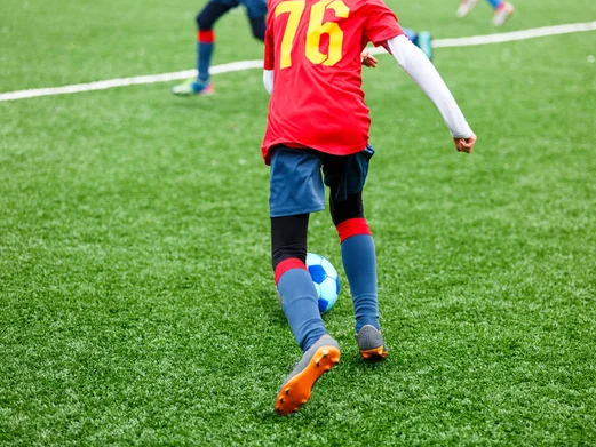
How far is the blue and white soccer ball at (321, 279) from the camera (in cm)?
646.1
